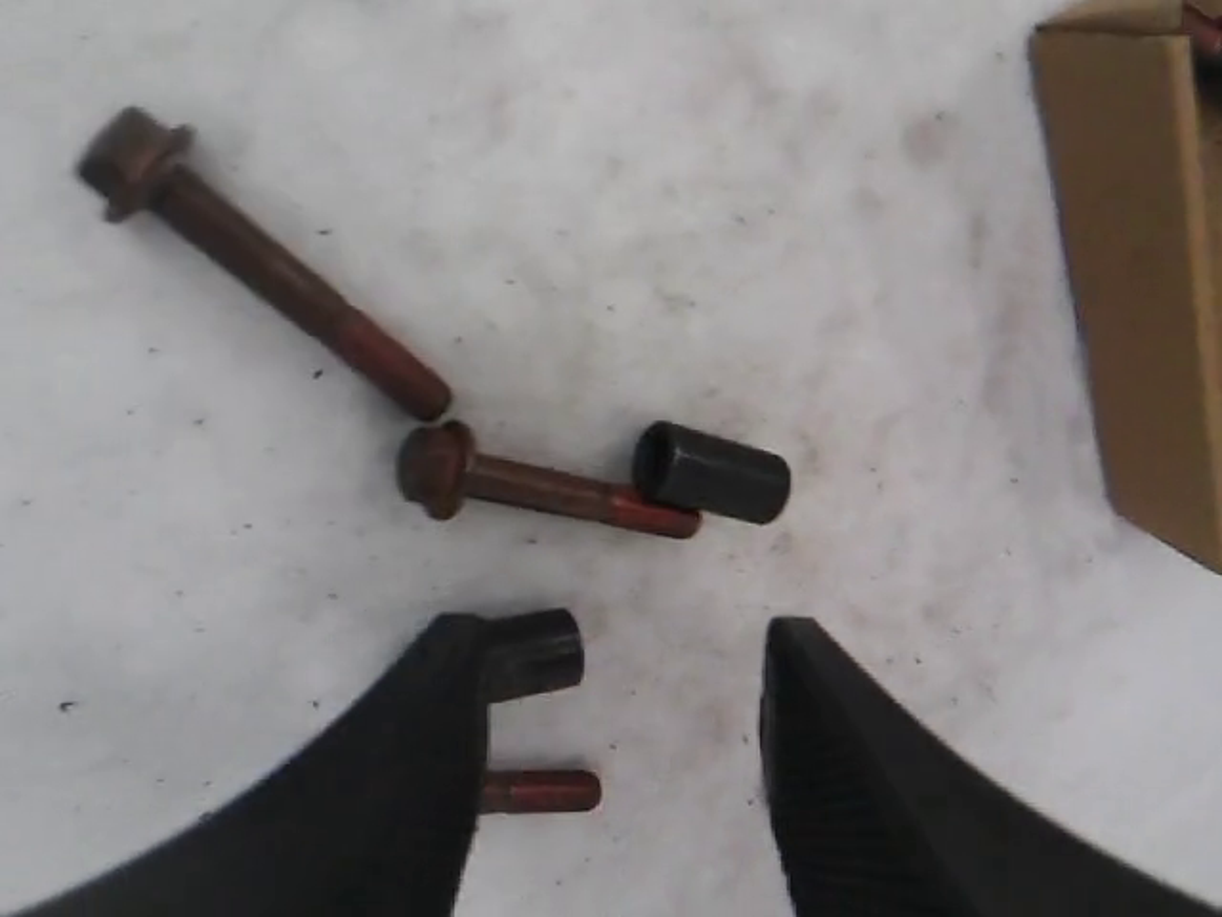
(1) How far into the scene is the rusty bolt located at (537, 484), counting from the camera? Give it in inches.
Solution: The depth is 7.8 inches.
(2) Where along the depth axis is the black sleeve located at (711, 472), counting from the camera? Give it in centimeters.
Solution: It's 21.0 centimeters away.
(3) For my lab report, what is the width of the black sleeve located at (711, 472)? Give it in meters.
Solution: Around 0.017 meters, I'd say.
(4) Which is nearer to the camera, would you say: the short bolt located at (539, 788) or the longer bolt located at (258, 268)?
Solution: The longer bolt.
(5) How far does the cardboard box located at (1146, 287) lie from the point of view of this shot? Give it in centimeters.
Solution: The camera is 23.2 centimeters from the cardboard box located at (1146, 287).
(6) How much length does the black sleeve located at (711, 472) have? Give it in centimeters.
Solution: 3.7 centimeters.
